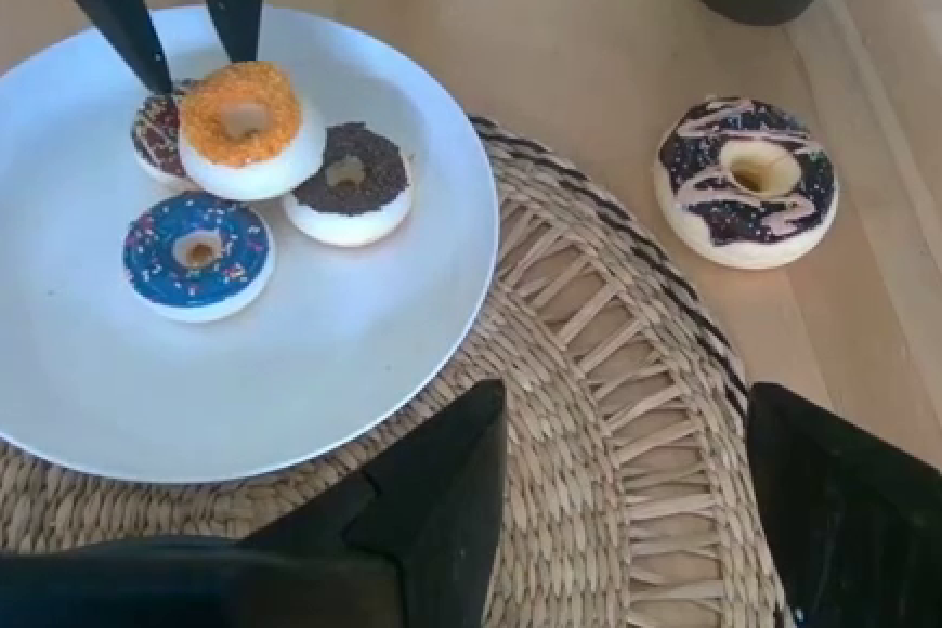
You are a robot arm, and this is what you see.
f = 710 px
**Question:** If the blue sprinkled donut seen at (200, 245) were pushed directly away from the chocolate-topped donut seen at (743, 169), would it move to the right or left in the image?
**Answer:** left

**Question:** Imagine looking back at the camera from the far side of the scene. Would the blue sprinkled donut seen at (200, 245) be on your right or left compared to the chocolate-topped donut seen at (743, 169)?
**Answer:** right

